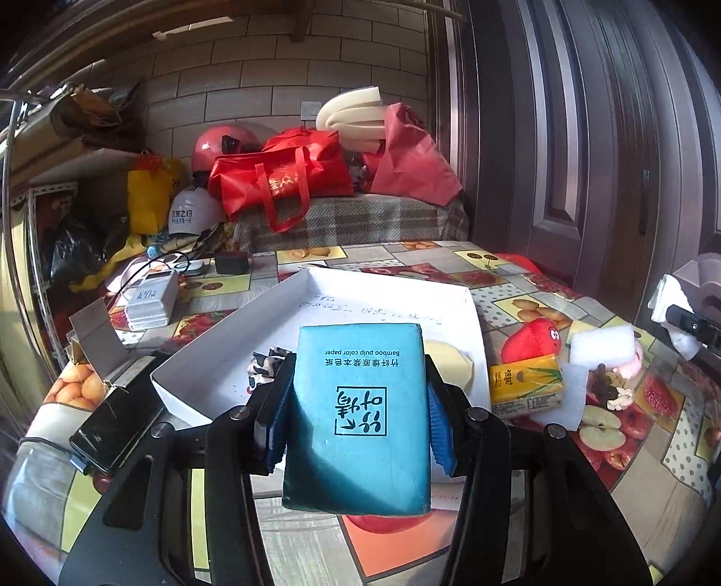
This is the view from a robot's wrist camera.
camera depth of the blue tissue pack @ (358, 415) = 84 mm
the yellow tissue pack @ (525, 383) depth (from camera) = 180 mm
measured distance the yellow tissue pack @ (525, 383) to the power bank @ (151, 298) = 441 mm
